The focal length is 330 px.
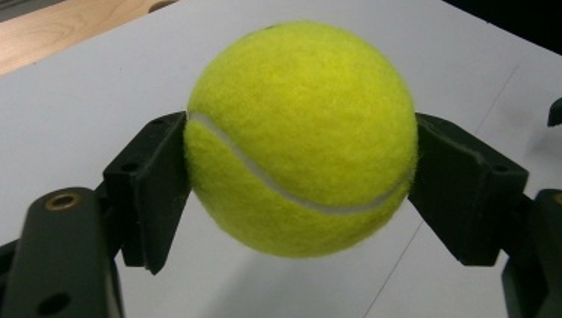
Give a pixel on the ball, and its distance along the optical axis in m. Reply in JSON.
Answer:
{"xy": [300, 138], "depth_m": 0.079}

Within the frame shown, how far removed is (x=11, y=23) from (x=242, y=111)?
1.186ft

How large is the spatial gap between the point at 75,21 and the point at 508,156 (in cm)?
42.0

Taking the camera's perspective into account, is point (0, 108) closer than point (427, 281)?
No

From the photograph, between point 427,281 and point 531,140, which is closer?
point 427,281

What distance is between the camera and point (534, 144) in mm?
278

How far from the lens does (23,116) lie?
224 millimetres

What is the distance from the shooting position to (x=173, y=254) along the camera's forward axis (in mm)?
182

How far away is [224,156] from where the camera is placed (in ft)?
0.28

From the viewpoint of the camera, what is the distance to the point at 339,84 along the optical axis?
0.08 meters

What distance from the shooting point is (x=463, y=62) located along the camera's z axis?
0.34 meters

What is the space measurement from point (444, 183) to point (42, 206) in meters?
0.10

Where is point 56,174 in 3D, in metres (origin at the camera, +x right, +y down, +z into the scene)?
(-0.142, 0.010, 0.201)

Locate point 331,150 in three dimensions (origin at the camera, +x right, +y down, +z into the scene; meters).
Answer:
(0.012, -0.002, 0.079)

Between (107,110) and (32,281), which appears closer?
(32,281)

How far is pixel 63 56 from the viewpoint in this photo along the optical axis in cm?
26.4

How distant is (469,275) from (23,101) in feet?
1.07

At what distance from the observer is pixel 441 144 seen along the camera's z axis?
0.09 m
